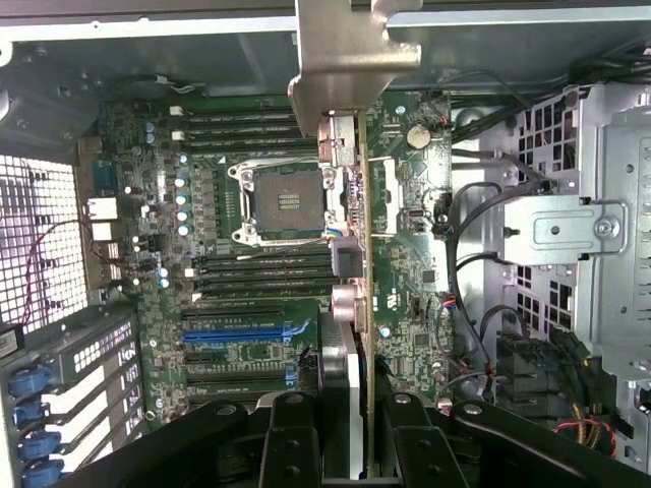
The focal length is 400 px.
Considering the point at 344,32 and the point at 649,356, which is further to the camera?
the point at 649,356

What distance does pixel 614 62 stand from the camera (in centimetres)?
25.9

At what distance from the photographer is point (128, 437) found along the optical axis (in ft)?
1.09

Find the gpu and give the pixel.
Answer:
(344, 254)

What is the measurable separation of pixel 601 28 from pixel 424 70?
111 millimetres

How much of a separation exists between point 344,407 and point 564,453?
0.176ft

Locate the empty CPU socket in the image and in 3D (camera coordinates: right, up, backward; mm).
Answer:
[285,199], at (-34, 42, -345)

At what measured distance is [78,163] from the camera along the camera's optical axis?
1.016 feet

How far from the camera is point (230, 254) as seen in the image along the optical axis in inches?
13.70

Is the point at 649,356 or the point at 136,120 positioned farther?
the point at 136,120

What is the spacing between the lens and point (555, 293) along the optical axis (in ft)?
1.00

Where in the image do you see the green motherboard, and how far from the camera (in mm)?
[255, 164], 342 mm

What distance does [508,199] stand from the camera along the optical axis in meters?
0.28

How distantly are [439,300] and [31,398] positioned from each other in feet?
1.01

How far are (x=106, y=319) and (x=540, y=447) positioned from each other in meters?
0.32

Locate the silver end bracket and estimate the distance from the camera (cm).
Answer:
[340, 61], 9.1 cm

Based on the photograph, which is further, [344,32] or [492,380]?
[492,380]

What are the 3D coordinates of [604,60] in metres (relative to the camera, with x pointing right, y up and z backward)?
(0.185, 0.125, -0.262)

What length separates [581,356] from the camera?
0.28 m

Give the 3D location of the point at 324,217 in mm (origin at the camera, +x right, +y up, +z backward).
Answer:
(0, 27, -347)

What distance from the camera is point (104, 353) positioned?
0.983 feet
